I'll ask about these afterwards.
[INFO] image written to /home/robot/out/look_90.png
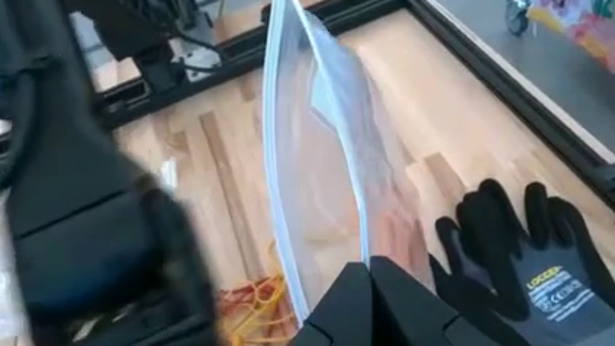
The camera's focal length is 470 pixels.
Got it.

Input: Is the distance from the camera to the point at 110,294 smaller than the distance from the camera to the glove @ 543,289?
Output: Yep
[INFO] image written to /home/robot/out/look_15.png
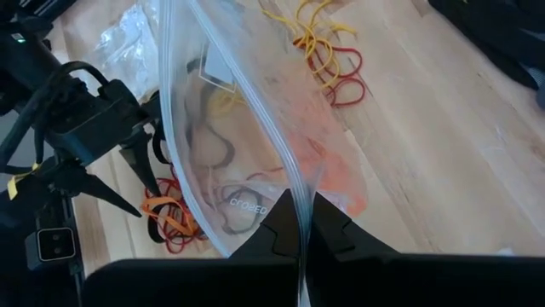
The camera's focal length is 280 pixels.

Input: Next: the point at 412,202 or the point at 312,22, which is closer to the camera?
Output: Comparing the point at 412,202 and the point at 312,22, the smaller distance from the camera belongs to the point at 412,202.
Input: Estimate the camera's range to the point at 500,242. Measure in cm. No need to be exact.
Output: The z-distance from the camera to the point at 500,242 is 23 cm.
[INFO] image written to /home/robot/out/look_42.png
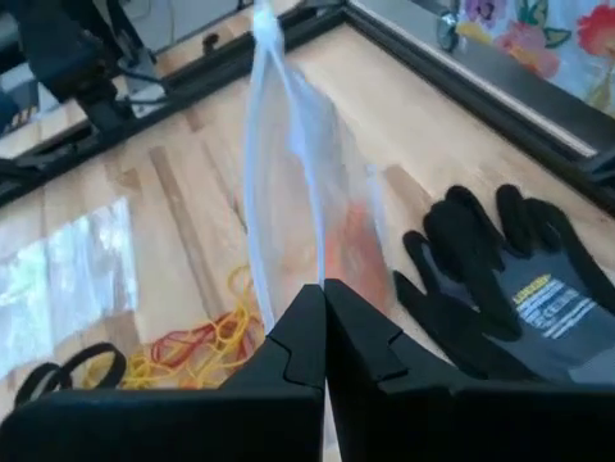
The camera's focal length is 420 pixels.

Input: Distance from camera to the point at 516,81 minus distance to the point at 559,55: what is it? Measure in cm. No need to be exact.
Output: Subtracting the depth of the point at 559,55 from that of the point at 516,81 gives 20 cm.
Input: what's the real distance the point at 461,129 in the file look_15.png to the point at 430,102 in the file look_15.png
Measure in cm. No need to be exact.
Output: The distance from the point at 461,129 in the file look_15.png to the point at 430,102 in the file look_15.png is 4 cm.
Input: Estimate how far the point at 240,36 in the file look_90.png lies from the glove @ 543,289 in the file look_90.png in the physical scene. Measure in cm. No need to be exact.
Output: In the real scene, the glove @ 543,289 in the file look_90.png and the point at 240,36 in the file look_90.png are separated by 56 cm, point to point.
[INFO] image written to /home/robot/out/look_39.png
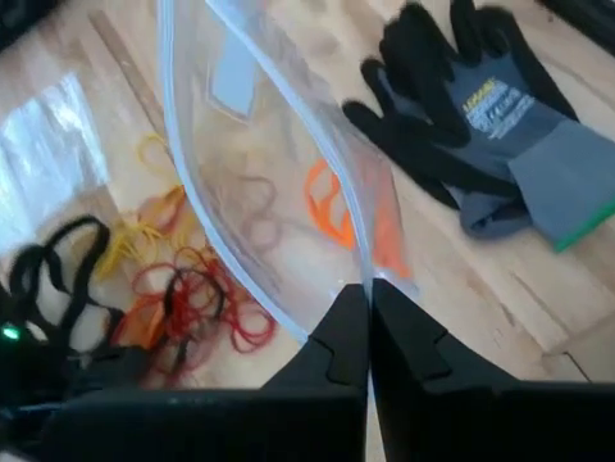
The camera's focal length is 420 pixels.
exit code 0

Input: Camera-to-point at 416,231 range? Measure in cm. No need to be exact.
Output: From where the picture was taken, the point at 416,231 is about 31 cm away.
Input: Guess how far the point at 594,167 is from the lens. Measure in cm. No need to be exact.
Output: From the lens, the point at 594,167 is about 26 cm away.
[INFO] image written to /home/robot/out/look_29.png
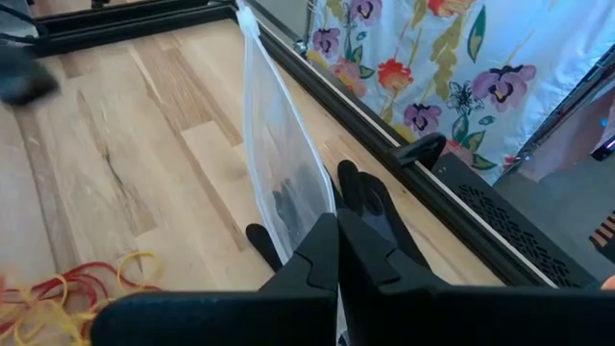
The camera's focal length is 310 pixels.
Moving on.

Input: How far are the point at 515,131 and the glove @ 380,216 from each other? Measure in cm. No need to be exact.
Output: The direct distance between the point at 515,131 and the glove @ 380,216 works out to 90 cm.
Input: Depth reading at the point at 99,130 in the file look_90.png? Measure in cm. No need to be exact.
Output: The distance between the lens and the point at 99,130 in the file look_90.png is 24 cm.
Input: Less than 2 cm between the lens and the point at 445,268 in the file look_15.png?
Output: Nope
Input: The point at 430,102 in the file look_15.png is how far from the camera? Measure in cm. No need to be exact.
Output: The point at 430,102 in the file look_15.png lies at roughly 27 cm from the camera.
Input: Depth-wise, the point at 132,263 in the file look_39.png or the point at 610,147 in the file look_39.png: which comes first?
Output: Measured from the camera, the closer of the point at 132,263 in the file look_39.png and the point at 610,147 in the file look_39.png is the point at 610,147 in the file look_39.png.
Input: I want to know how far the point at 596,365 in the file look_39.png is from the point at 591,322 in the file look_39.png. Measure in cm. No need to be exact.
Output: The actual distance between the point at 596,365 in the file look_39.png and the point at 591,322 in the file look_39.png is close to 6 cm.
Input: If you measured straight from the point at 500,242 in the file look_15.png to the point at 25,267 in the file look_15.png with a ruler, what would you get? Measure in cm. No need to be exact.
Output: The 3D distance between the point at 500,242 in the file look_15.png and the point at 25,267 in the file look_15.png comes to 56 cm.
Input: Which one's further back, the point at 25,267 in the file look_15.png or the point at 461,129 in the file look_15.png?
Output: Depth comparison of the point at 25,267 in the file look_15.png and the point at 461,129 in the file look_15.png: the farther is the point at 25,267 in the file look_15.png.
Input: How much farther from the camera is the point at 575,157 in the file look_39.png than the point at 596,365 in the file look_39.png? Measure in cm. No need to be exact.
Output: With the point at 596,365 in the file look_39.png set to zero depth, the point at 575,157 in the file look_39.png sits at 6 cm.
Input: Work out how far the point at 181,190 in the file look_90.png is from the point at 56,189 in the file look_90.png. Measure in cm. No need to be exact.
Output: The actual distance between the point at 181,190 in the file look_90.png and the point at 56,189 in the file look_90.png is close to 34 cm.
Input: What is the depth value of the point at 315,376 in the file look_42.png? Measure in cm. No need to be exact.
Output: Measured from the camera, the point at 315,376 in the file look_42.png is 6 cm away.
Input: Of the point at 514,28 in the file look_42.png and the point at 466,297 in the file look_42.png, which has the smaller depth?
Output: Looking at the point at 514,28 in the file look_42.png and the point at 466,297 in the file look_42.png, what sits nearer the lens is the point at 466,297 in the file look_42.png.
